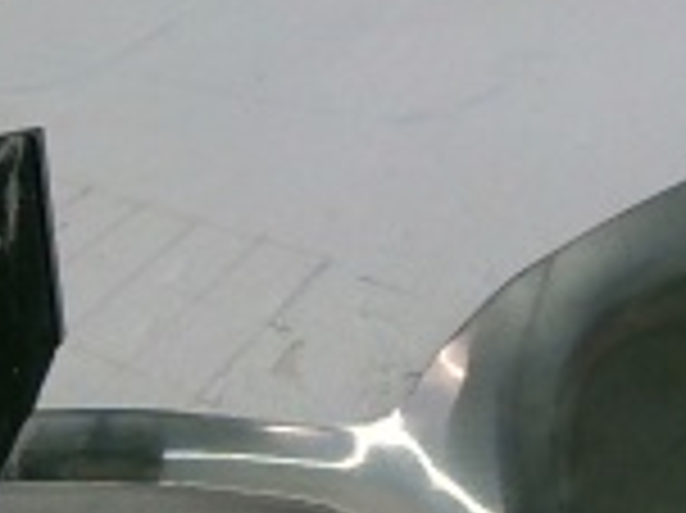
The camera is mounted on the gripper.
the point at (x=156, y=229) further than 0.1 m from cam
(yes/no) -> yes
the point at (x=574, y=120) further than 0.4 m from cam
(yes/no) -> no
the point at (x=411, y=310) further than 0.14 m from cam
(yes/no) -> yes
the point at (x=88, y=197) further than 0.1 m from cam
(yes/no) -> yes
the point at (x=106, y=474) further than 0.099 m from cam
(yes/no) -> yes
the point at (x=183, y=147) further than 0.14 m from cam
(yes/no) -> yes
